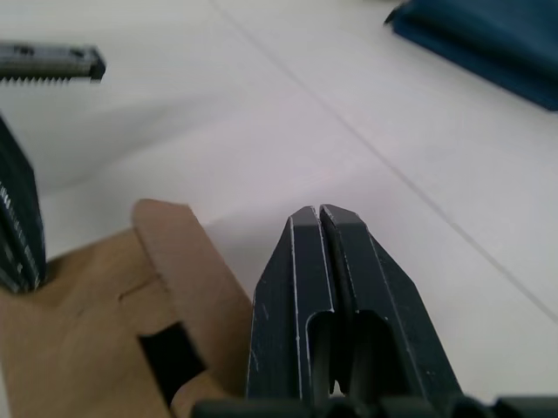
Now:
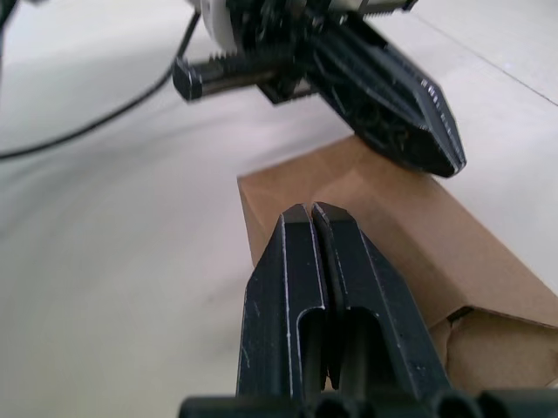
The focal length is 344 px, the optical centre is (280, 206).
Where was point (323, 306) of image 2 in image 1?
on the gripper
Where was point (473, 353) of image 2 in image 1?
out of view
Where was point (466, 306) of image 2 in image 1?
out of view
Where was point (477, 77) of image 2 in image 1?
[316, 122]
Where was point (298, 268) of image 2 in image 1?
on the gripper
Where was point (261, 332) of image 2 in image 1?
on the gripper
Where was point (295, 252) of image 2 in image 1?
on the gripper
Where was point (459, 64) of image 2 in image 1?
[301, 106]
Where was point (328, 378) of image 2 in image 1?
on the gripper
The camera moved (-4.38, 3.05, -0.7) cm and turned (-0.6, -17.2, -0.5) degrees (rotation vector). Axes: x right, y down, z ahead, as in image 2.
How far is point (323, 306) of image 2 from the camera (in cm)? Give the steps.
In image 1: it moves with the camera, so can't triangulate
Depth by eye: about 6.0 cm
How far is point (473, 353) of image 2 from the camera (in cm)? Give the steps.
In image 1: out of view, so can't triangulate
Depth by eye: about 8.5 cm
